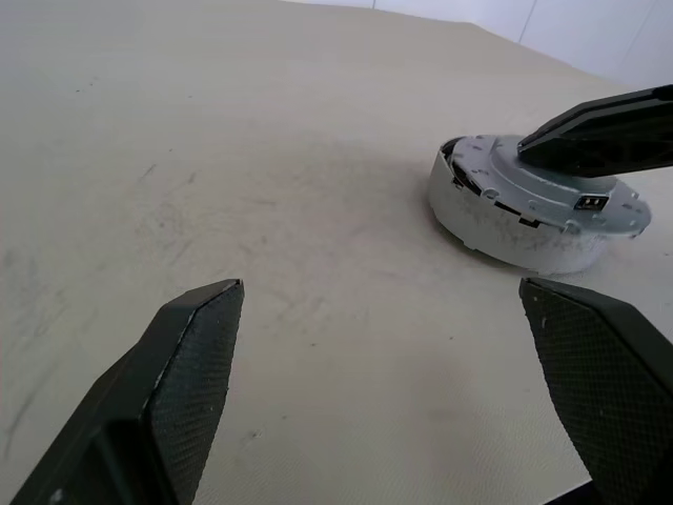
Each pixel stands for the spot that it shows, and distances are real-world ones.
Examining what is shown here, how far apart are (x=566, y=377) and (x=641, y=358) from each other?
2.1cm

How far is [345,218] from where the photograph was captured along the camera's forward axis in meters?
0.207

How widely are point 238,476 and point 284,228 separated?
112 mm

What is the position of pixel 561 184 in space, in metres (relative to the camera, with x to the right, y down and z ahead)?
(0.099, -0.031, 0.183)

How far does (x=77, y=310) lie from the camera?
136mm

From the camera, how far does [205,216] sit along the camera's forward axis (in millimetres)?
188

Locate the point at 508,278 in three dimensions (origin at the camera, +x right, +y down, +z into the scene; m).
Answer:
(0.080, 0.011, 0.193)

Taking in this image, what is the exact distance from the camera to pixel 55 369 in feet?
0.390

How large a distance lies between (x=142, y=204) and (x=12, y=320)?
7.4cm

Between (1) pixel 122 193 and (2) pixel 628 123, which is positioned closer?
(2) pixel 628 123

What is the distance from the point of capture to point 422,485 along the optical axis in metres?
0.111

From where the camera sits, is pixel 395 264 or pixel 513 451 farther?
pixel 395 264

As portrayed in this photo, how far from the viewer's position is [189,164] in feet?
0.724

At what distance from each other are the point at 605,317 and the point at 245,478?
89 millimetres

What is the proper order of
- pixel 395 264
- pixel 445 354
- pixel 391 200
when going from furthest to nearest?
pixel 391 200, pixel 395 264, pixel 445 354

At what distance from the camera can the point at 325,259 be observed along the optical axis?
0.591 ft

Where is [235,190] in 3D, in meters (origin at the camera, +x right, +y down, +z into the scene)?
(-0.052, -0.032, 0.209)

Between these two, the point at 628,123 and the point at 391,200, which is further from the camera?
the point at 391,200

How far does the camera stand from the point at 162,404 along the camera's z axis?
0.061 metres

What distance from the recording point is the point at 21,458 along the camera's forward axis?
100 millimetres

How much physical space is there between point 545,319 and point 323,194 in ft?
0.486

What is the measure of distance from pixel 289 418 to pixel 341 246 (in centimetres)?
8.8

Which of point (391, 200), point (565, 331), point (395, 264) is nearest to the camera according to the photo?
point (565, 331)
